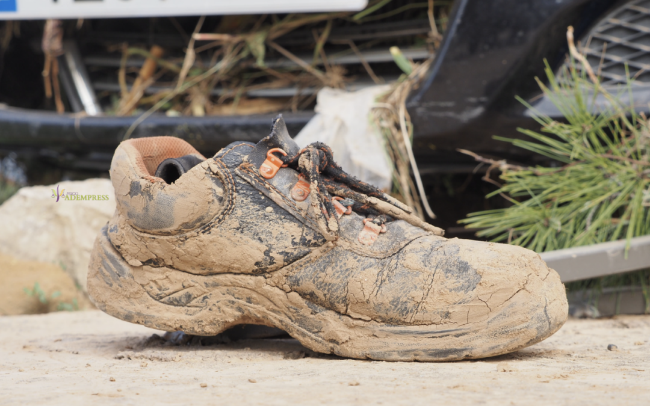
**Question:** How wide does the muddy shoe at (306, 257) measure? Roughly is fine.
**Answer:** 105 mm

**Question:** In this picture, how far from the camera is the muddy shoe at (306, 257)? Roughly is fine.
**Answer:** 434 mm

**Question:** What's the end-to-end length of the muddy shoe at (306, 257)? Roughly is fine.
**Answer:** 262 mm

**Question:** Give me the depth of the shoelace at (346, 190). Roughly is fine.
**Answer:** 448 mm

